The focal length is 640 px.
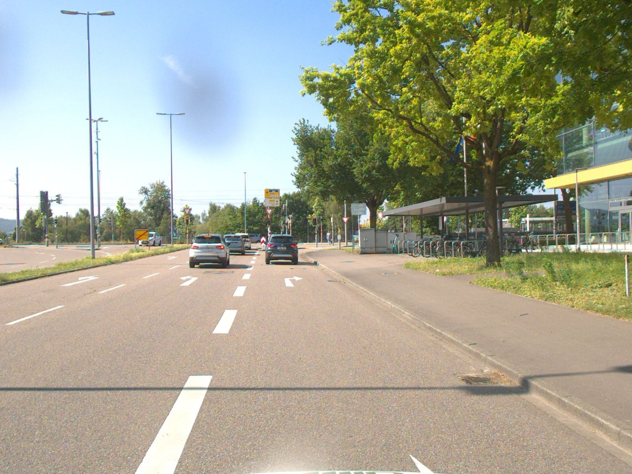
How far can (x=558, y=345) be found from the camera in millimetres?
8248

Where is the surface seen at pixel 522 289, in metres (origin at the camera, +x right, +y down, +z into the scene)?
(4.83, 1.16, 14.97)

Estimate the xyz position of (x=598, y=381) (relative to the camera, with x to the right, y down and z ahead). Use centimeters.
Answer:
(279, 136, 634)

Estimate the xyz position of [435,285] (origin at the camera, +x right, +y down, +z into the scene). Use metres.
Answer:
(3.31, 1.27, 17.70)

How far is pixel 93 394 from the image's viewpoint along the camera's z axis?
6283mm

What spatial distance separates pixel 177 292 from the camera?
1736 cm

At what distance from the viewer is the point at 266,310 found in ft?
44.3

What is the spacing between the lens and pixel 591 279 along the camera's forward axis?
1542 cm

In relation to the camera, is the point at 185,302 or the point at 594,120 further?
the point at 185,302

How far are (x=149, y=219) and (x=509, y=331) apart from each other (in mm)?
39782

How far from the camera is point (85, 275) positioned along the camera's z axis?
24557 millimetres

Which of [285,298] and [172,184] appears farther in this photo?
[172,184]

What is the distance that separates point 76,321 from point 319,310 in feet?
15.7

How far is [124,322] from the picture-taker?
11326 mm

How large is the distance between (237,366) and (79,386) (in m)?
1.80

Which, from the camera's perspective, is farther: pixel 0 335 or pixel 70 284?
pixel 70 284

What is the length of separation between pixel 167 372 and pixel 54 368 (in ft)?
4.40

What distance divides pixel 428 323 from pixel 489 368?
3.03m

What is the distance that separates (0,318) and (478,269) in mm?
14622

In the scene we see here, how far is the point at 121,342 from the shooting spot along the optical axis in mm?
9203

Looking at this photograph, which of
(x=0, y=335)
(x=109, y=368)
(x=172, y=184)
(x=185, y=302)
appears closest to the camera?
(x=109, y=368)

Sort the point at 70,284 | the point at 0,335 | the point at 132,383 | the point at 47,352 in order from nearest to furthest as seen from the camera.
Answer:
the point at 132,383, the point at 47,352, the point at 0,335, the point at 70,284

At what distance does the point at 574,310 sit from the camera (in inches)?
450
